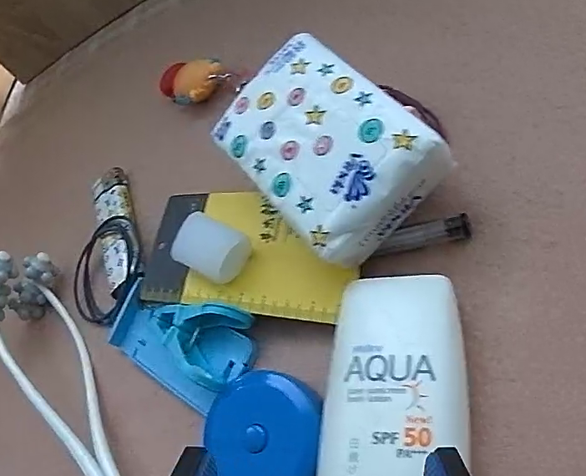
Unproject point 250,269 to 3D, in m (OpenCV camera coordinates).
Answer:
(-0.017, 0.012, 0.199)

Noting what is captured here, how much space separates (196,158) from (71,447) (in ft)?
0.519

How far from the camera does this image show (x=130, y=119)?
318 mm

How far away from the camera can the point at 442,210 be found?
0.601 feet

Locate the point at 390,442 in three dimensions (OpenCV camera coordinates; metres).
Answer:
(0.027, 0.056, 0.133)

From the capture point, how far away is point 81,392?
9.64 inches

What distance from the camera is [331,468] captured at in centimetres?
13.9

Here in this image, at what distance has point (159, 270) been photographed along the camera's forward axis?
0.718 feet

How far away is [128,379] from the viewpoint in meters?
0.230

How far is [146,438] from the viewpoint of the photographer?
211 mm

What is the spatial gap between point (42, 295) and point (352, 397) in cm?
21.6

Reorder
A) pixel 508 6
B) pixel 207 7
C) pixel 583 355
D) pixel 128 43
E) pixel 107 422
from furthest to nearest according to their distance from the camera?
pixel 128 43, pixel 207 7, pixel 107 422, pixel 508 6, pixel 583 355

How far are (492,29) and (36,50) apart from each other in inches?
16.45

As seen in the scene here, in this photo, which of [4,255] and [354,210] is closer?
[354,210]

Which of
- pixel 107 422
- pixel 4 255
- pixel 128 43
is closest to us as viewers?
pixel 107 422

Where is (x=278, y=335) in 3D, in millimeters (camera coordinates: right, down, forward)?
(-6, 37, 196)

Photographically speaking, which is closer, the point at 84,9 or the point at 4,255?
the point at 4,255

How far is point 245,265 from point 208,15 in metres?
0.210

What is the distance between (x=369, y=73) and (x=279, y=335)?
4.90 inches

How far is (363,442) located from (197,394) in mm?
87

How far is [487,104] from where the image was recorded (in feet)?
0.626

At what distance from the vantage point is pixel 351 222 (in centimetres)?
16.0

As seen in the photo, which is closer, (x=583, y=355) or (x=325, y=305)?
(x=583, y=355)
